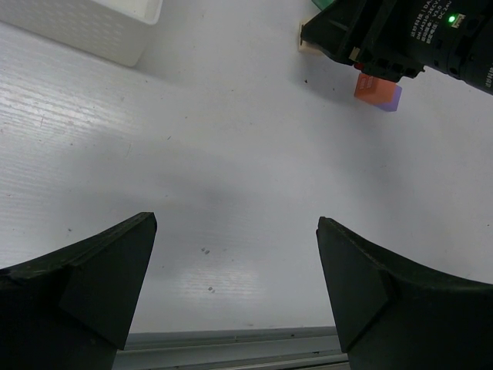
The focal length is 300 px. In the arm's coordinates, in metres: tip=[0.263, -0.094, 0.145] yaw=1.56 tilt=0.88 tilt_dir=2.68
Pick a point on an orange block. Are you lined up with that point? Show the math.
Orange block: at (373, 90)
Where the gripper would land, going straight down: (168, 190)
Gap right in the image ≈ 0.216 m
Gap up in the image ≈ 0.102 m
Image right, in the arm's axes = (cos(yaw), sin(yaw)) = (cos(1.56), sin(1.56)) = (0.011, 1.000)
Image up, in the arm's axes = (-sin(yaw), cos(yaw)) = (-1.000, 0.011)
Move = gap right · image right + gap up · image up = 0.216 · (0.011, 1.000) + 0.102 · (-1.000, 0.011) = (-0.100, 0.217) m
Goal = tip + move = (0.263, -0.094) + (-0.100, 0.217) = (0.163, 0.123) m
Distance to move = √((-0.100)² + 0.217²) = 0.239 m
Lined up (within 0.02 m)? 0.239 ≥ 0.02, so no
